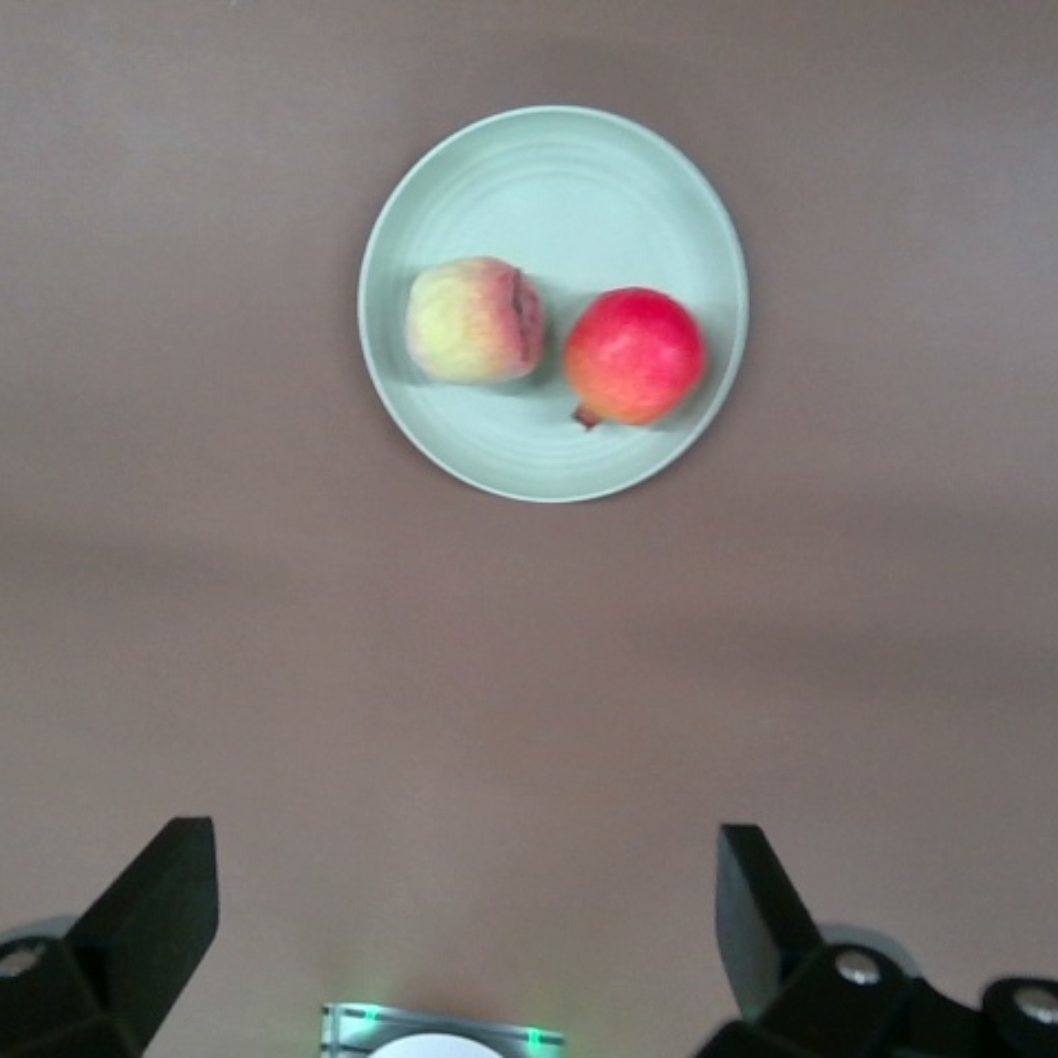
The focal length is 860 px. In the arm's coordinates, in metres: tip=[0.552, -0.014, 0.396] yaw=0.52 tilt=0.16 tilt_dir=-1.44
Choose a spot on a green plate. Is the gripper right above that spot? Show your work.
Green plate: pixel (556, 188)
Spot straight below the gripper: (545, 461)
Gap right in the picture ≈ 0.008 m
Gap up in the picture ≈ 0.163 m
Picture right, in the arm's axes = (cos(yaw), sin(yaw)) = (cos(0.52), sin(0.52)) = (0.868, 0.497)
Picture up, in the arm's axes = (-sin(yaw), cos(yaw)) = (-0.497, 0.868)
Move = gap right × picture right + gap up × picture up = 0.008 × (0.868, 0.497) + 0.163 × (-0.497, 0.868) = (-0.074, 0.145) m
Target = tip + move = (0.552, -0.014) + (-0.074, 0.145) = (0.478, 0.131) m
Length of the move = √((-0.074)² + 0.145²) = 0.163 m
Lined up (within 0.02 m)? 0.163 ≥ 0.02, so no
